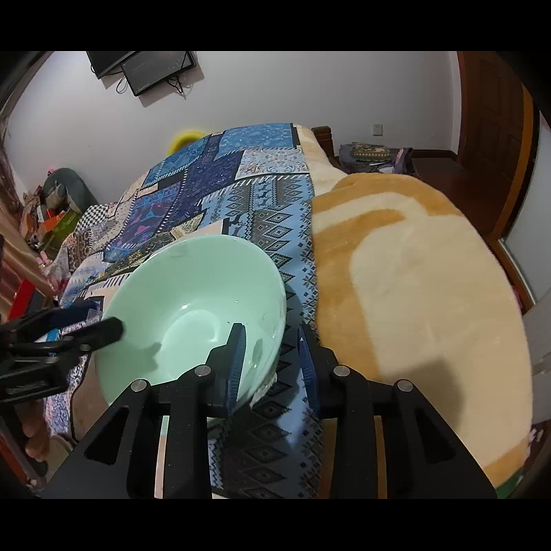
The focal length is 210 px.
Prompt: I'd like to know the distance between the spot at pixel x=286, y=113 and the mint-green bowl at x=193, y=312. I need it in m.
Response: Approximately 1.34 m.

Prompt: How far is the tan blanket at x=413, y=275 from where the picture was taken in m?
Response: Approximately 0.11 m.

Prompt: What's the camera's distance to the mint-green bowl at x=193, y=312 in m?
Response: I'd estimate 0.17 m.

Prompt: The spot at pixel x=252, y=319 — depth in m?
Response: It's 0.14 m away.

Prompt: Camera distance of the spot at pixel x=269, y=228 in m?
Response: About 0.18 m.

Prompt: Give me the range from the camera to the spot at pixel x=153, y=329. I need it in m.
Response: The camera is 0.16 m from the spot at pixel x=153, y=329.

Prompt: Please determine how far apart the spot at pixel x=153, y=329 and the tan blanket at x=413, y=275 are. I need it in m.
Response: Close to 0.20 m.

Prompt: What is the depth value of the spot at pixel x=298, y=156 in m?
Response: That's 0.37 m.

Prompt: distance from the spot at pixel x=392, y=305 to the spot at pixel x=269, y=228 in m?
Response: About 0.12 m, straight-line.

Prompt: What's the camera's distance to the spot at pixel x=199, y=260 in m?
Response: Estimated at 0.17 m.

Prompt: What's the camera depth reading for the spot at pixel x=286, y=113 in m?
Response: 1.00 m from the camera.

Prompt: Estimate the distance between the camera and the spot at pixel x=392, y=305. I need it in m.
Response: I'd estimate 0.11 m.

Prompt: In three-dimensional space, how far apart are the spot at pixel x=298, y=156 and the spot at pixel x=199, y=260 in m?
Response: Approximately 0.32 m.

